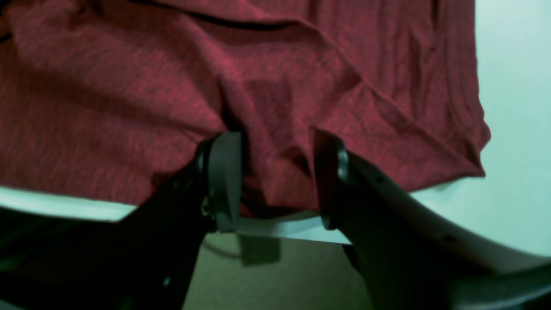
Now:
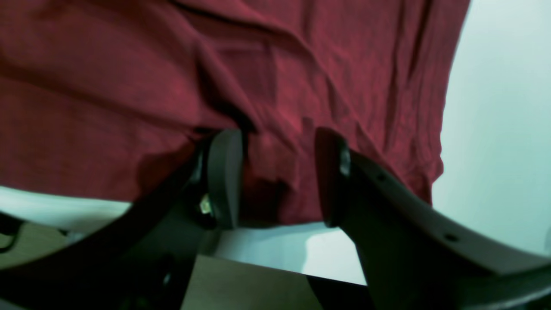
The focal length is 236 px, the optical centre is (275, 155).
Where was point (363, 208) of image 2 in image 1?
on the gripper
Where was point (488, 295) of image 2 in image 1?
on the gripper
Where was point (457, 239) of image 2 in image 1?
on the gripper
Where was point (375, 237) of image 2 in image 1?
on the gripper
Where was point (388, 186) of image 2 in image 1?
on the gripper
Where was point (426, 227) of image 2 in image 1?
on the gripper
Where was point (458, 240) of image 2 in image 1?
on the gripper
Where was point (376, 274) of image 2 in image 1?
on the gripper
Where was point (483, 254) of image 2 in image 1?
on the gripper
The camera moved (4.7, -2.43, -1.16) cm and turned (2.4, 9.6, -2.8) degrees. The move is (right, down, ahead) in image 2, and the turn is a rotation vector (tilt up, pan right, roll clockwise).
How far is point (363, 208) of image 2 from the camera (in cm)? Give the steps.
Match in image 1: it moves with the camera, so can't triangulate
Depth ≈ 7.7 cm
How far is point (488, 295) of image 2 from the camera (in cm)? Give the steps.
Match in image 1: it moves with the camera, so can't triangulate
Depth ≈ 4.0 cm
